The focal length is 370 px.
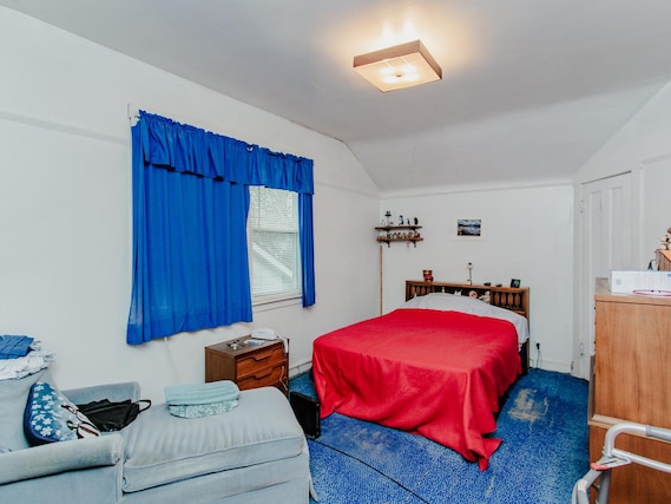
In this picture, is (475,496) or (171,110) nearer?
(475,496)

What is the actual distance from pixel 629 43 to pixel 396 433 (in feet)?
9.74

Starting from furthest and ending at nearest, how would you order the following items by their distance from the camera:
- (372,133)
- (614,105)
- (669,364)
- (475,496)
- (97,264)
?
(372,133) > (614,105) > (97,264) > (475,496) > (669,364)

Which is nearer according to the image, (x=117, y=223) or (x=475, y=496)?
(x=475, y=496)

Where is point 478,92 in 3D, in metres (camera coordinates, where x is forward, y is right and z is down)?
(3.04, 1.17, -1.31)

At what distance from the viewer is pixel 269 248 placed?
3.72 m

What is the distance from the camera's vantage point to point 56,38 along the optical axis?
7.40 feet

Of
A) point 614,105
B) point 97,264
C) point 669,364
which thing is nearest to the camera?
point 669,364

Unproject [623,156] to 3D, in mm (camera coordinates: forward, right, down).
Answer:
(3244, 2537, -843)

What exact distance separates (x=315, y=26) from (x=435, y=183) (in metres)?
3.03

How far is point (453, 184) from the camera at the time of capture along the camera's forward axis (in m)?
4.72

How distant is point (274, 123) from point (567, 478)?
141 inches

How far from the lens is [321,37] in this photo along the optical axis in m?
2.27

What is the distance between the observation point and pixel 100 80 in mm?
2451

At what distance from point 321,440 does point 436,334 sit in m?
1.38

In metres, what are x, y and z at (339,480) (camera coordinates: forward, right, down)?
(2.19, 0.02, 1.34)

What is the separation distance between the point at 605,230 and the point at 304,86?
305 cm

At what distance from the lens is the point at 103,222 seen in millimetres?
2461

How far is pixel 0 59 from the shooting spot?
207 centimetres

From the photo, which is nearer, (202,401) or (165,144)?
(202,401)

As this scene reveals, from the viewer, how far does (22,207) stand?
215 centimetres

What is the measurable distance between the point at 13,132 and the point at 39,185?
0.99ft

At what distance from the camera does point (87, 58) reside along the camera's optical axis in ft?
7.83
